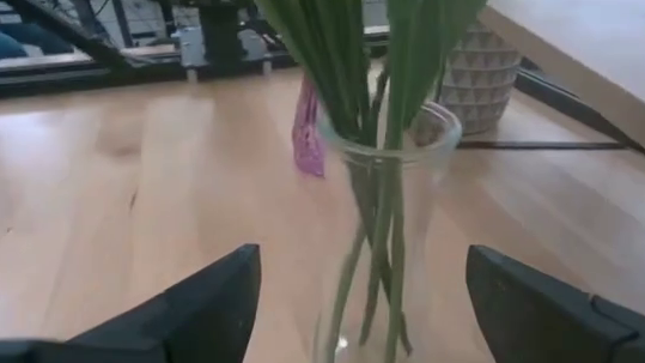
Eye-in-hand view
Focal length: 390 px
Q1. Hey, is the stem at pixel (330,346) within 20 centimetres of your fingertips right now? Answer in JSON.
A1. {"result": true}

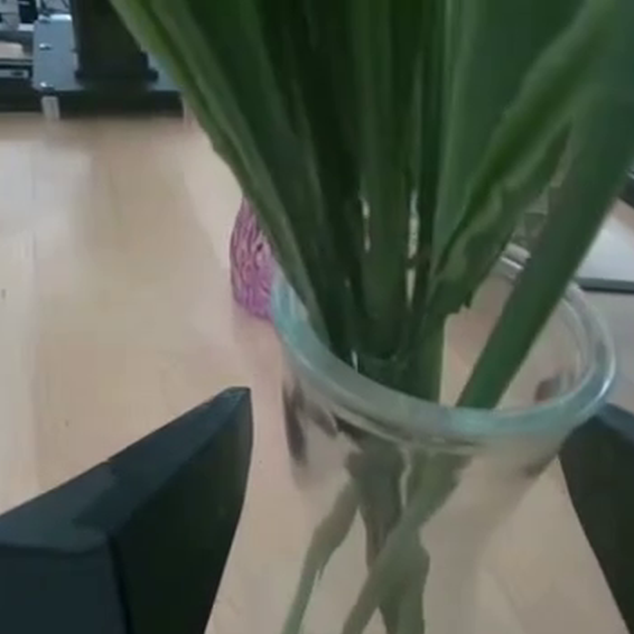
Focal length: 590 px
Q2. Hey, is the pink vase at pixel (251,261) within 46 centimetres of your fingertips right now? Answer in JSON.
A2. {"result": true}

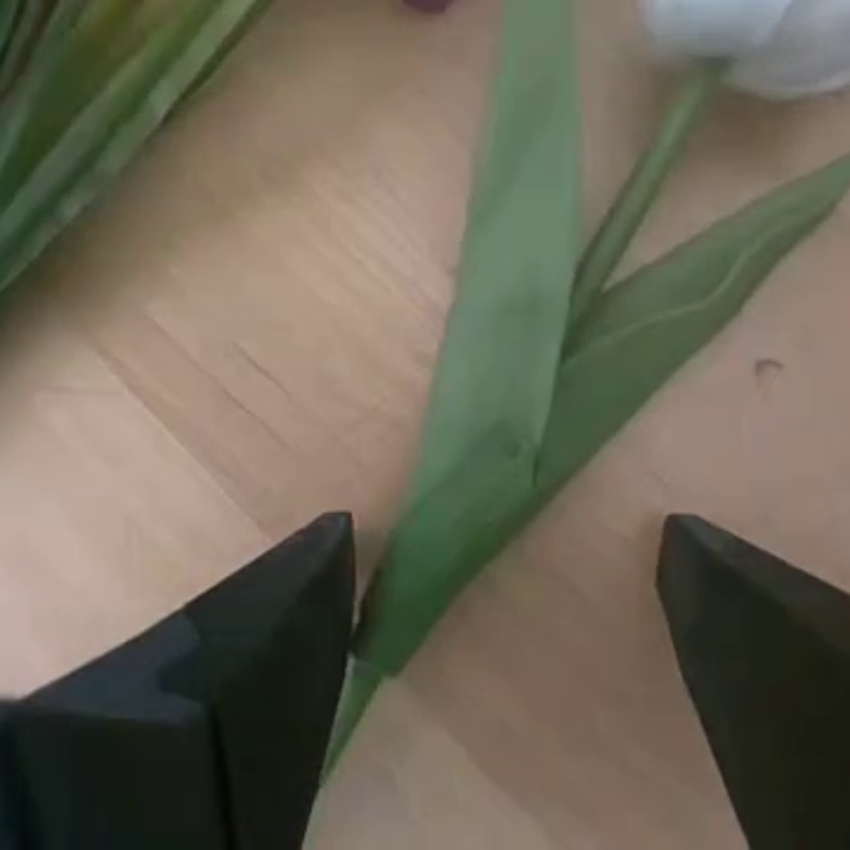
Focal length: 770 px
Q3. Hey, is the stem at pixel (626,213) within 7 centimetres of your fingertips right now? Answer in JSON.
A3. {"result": true}

